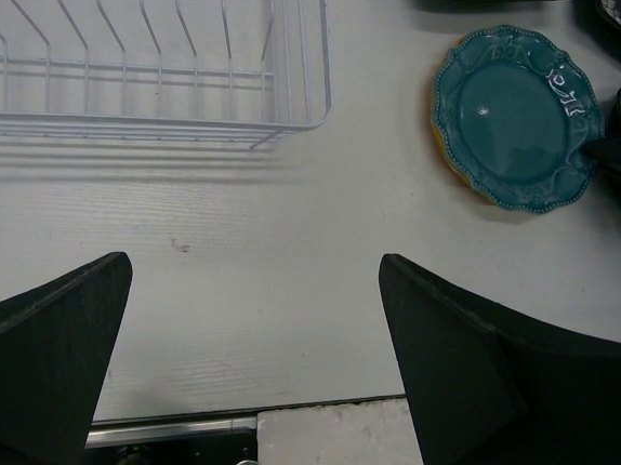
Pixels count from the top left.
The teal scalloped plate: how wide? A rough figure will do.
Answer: Around 8 in.
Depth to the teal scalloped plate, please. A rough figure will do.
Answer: Around 18 in.
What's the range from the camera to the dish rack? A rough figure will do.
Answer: Around 15 in.
